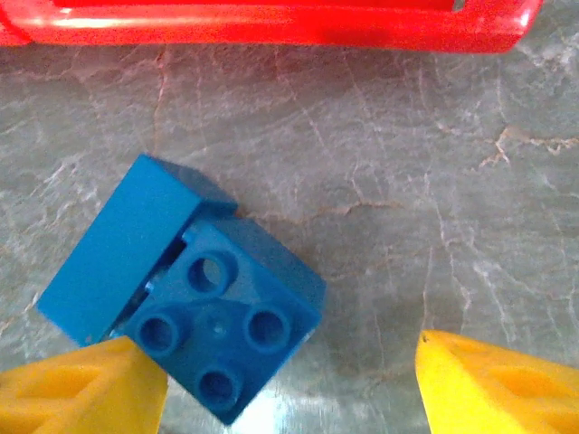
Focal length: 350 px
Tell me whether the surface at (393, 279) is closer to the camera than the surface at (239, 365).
no
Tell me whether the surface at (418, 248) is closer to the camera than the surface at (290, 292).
no
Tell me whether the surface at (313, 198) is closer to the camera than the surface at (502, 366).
no
